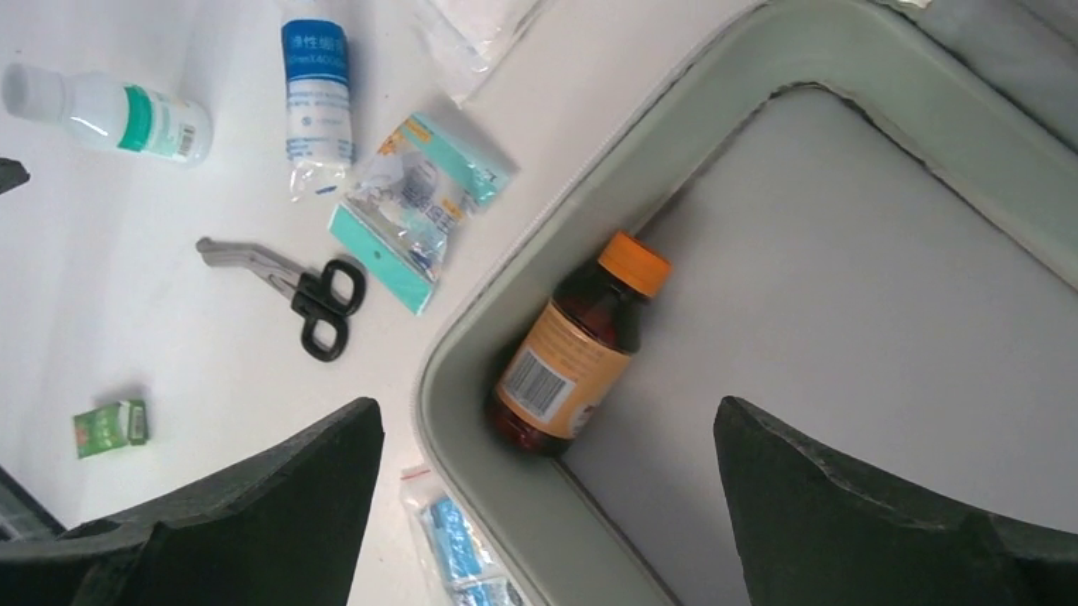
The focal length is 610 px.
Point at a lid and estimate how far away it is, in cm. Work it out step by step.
Location: (630, 260)
Opposite edges: (608, 246), (663, 283)
Size in the image = sqrt((663 - 608)**2 + (283 - 246)**2) = 66 px
Physical size ~ 2.7 cm
Distance from the camera = focal length * physical size / size in the image = 610 * 2.7 / 66 = 25.0 cm
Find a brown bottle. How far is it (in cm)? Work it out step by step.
Location: (581, 345)
Opposite edges: (517, 444), (643, 246)
Size in the image = sqrt((643 - 517)**2 + (444 - 246)**2) = 235 px
Physical size ~ 9.9 cm
Distance from the camera = focal length * physical size / size in the image = 610 * 9.9 / 235 = 25.7 cm
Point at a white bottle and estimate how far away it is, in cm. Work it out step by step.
Location: (115, 113)
Opposite edges: (95, 147), (117, 80)
Size in the image = sqrt((117 - 95)**2 + (147 - 80)**2) = 71 px
Physical size ~ 4.1 cm
Distance from the camera = focal length * physical size / size in the image = 610 * 4.1 / 71 = 35.2 cm
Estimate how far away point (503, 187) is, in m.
0.31
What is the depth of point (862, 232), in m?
0.24
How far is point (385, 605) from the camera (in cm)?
35.8
